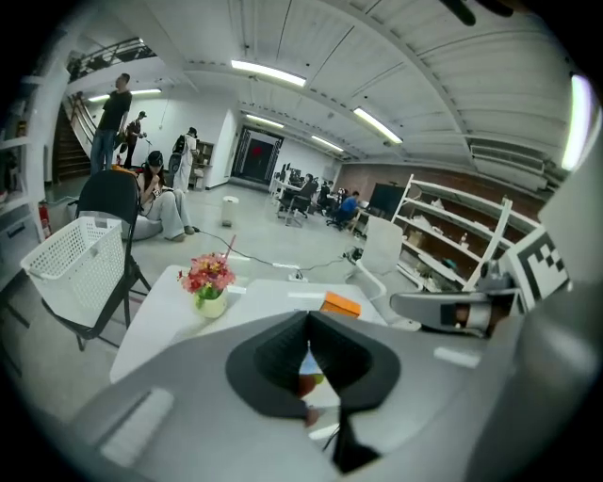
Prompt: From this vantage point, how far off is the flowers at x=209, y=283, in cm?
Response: ~31.4 cm.

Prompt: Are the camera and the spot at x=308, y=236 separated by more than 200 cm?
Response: Yep.

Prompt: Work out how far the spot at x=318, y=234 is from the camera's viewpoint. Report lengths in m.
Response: ~2.948 m.

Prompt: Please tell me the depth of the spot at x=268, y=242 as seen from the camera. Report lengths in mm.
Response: ~1910 mm.

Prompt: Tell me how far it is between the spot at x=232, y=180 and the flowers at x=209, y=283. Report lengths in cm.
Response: ~577.3 cm.

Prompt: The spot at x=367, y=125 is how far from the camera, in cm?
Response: ~254.9 cm.

